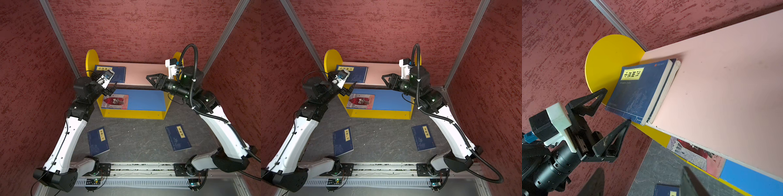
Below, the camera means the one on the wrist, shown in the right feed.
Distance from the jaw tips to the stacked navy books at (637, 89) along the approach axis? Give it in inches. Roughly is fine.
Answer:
9
